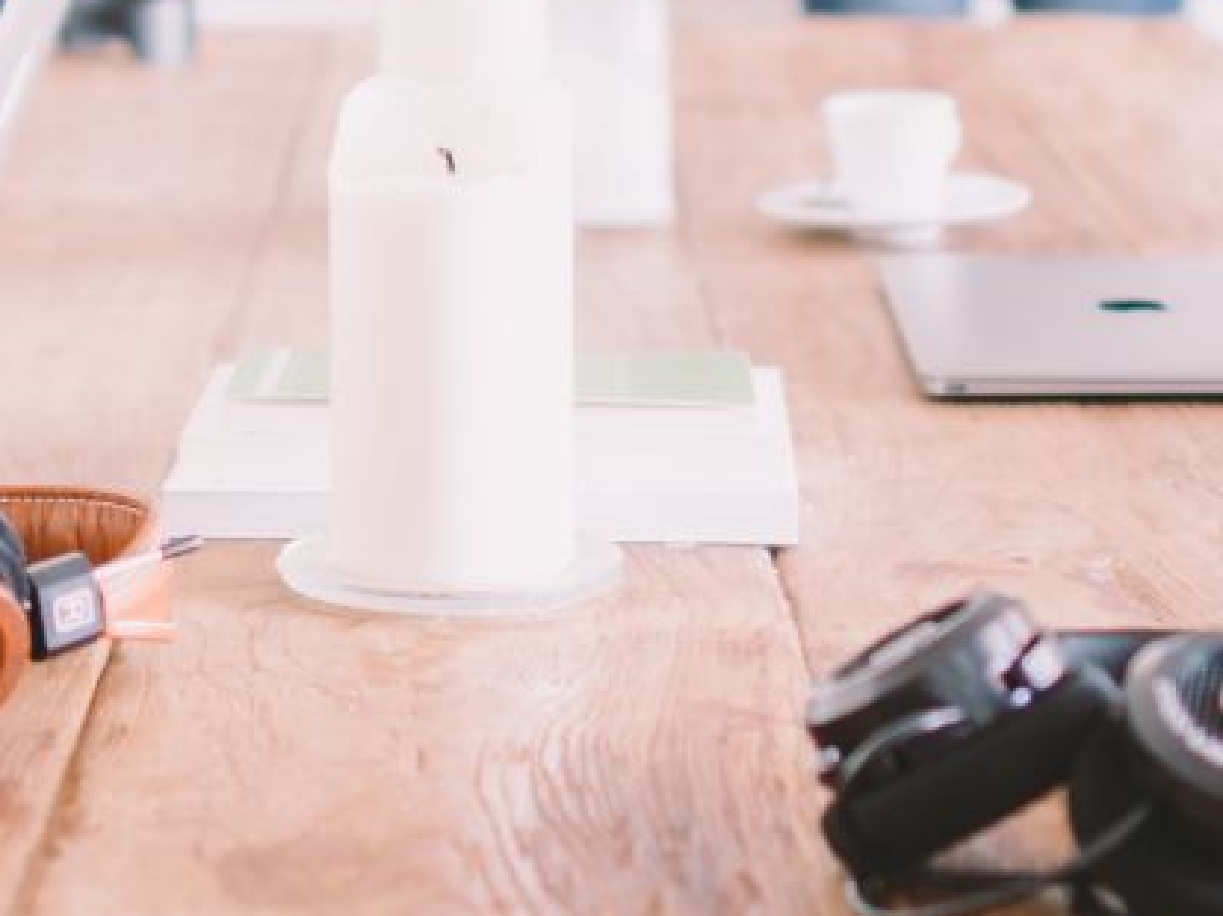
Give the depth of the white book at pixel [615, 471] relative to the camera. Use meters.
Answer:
1.4 m
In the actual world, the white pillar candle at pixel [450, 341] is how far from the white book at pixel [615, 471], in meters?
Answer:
0.2 m
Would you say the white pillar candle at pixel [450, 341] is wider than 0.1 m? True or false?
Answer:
False
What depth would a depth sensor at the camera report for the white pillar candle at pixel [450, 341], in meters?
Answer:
1.3 m
